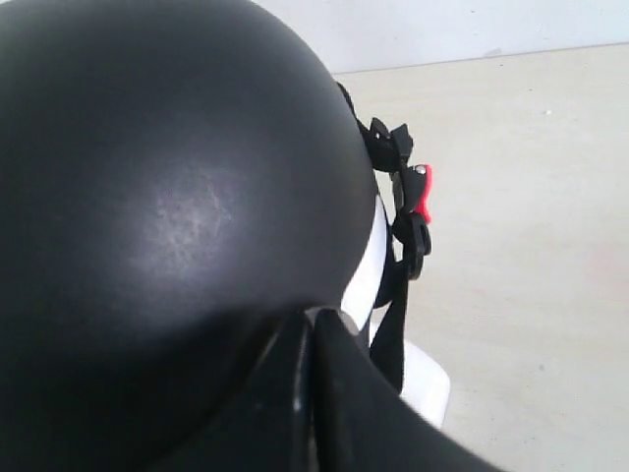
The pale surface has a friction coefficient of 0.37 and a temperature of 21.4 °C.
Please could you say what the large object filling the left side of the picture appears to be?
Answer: It appears to be a helmet with a smooth, rounded black shell.
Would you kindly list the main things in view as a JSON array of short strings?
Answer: ["black rounded shell resembling a helmet", "black strap with plastic fittings", "small red part", "white parts beside the shell", "pale flat surface", "dark gripper"]
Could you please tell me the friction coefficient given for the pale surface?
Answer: The friction coefficient given for the pale surface is 0.37.
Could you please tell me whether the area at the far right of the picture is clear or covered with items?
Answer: The area at the far right is clear, with nothing resting on it.
How far back from the lens is the spot at pixel x=502, y=282, in centimeters? A rough figure will do. Just the number.
Answer: 43
Find which of the strap buckle located at x=422, y=195 and the spot at pixel x=479, y=107 lies farther from the camera.
Answer: spot at pixel x=479, y=107
how far is the spot at pixel x=479, y=107 from the strap buckle located at x=422, y=195 in real life
[centimeters] A rough figure will do. Just the number.
Answer: 37
